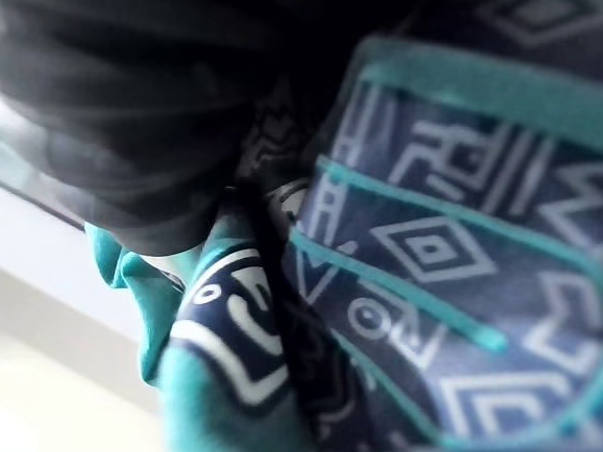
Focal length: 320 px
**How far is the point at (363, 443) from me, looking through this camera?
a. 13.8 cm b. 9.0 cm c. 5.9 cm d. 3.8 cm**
b

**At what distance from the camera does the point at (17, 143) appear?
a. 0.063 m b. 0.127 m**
a

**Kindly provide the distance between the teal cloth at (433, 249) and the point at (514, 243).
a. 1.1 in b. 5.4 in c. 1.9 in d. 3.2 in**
a

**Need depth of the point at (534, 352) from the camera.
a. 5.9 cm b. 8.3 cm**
b

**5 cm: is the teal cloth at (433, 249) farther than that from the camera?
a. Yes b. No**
a

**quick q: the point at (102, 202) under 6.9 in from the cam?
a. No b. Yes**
b

